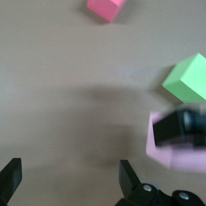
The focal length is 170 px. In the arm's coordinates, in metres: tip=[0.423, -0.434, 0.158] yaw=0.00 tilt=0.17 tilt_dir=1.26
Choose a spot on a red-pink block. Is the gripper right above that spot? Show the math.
Red-pink block: at (105, 7)
Where the gripper would land: (71, 142)
Error right in the image ≈ 0.067 m
Error up in the image ≈ 0.256 m
Image right, in the arm's axes = (cos(yaw), sin(yaw)) = (cos(0.00), sin(0.00)) = (1.000, 0.000)
Image up, in the arm's axes = (-sin(yaw), cos(yaw)) = (0.000, 1.000)
Move = error right · image right + error up · image up = 0.067 · (1.000, 0.000) + 0.256 · (0.000, 1.000) = (0.067, 0.256) m
Target = tip + move = (0.423, -0.434) + (0.067, 0.256) = (0.490, -0.178) m
Distance to move = √(0.067² + 0.256²) = 0.265 m
Lined up (within 0.02 m)? 0.265 ≥ 0.02, so no
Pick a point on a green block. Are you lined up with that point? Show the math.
Green block: at (191, 78)
Where the gripper would land: (71, 142)
Error right in the image ≈ 0.209 m
Error up in the image ≈ 0.113 m
Image right, in the arm's axes = (cos(yaw), sin(yaw)) = (cos(0.00), sin(0.00)) = (1.000, 0.000)
Image up, in the arm's axes = (-sin(yaw), cos(yaw)) = (0.000, 1.000)
Move = error right · image right + error up · image up = 0.209 · (1.000, 0.000) + 0.113 · (0.000, 1.000) = (0.209, 0.113) m
Target = tip + move = (0.423, -0.434) + (0.209, 0.113) = (0.632, -0.321) m
Distance to move = √(0.209² + 0.113²) = 0.238 m
Lined up (within 0.02 m)? 0.238 ≥ 0.02, so no
